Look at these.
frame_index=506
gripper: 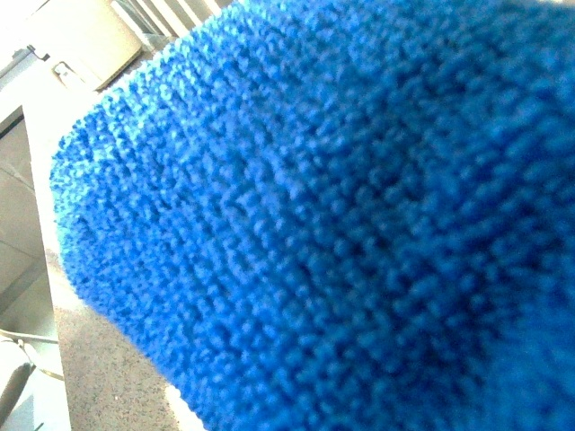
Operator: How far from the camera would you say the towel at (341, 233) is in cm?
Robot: 5.2
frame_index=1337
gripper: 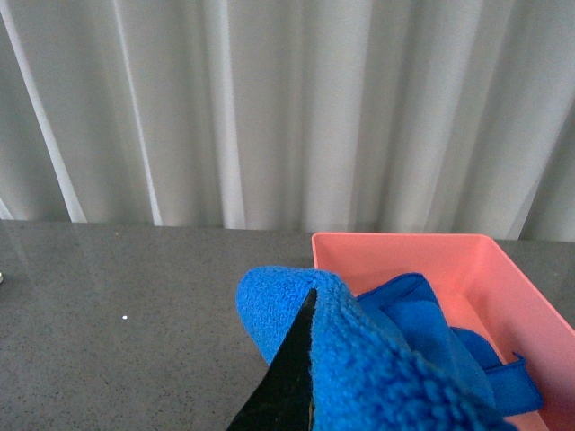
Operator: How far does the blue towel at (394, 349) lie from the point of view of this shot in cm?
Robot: 7.0
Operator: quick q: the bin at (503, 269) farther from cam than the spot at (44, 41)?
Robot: no
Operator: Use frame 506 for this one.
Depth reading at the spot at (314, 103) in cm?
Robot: 5.6
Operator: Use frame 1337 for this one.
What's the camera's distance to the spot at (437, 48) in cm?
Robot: 51.0
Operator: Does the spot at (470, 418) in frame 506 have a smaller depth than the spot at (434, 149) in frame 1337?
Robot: yes
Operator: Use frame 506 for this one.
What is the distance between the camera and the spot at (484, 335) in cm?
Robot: 4.9
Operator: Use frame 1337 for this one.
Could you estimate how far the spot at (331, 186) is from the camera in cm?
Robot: 64.5
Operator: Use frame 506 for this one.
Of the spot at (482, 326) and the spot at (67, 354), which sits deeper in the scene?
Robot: spot at (67, 354)
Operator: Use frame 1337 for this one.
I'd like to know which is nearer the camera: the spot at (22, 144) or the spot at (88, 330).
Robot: spot at (88, 330)
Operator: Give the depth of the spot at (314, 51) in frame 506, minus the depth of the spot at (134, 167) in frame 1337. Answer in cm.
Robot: -61.0
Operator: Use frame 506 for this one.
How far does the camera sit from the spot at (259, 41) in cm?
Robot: 6.6
